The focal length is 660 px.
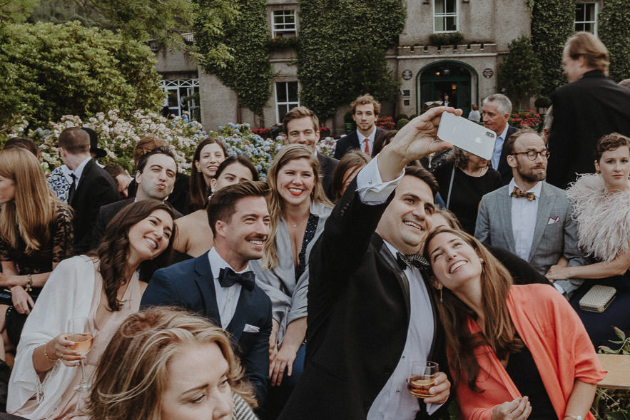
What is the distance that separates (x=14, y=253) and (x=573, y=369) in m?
3.77

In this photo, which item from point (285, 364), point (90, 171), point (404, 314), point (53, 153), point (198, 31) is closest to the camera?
point (404, 314)

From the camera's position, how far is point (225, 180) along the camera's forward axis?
4.57m

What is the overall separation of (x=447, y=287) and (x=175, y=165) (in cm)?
278

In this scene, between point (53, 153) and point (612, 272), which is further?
point (53, 153)

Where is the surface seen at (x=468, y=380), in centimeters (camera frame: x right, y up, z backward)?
(70, -77, -299)

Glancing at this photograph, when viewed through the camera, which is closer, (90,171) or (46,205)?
(46,205)

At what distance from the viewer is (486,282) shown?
114 inches

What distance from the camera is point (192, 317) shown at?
2.11m

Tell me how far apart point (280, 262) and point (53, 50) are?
11.4 metres

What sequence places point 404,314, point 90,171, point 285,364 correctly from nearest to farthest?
1. point 404,314
2. point 285,364
3. point 90,171

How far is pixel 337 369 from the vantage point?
279 cm

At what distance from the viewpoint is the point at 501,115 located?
20.9 ft

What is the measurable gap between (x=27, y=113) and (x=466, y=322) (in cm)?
1192

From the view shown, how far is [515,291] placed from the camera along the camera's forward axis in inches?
117

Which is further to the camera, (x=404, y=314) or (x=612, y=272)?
(x=612, y=272)

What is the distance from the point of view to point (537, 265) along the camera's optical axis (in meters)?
4.60

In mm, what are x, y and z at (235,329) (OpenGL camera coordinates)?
(-400, -610, -3437)

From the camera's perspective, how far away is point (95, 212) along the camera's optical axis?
570 cm

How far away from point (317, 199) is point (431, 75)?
74.9 feet

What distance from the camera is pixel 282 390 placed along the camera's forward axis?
3749 mm

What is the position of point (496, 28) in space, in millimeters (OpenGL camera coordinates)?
(7199, 7161, -25505)

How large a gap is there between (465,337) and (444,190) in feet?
9.20
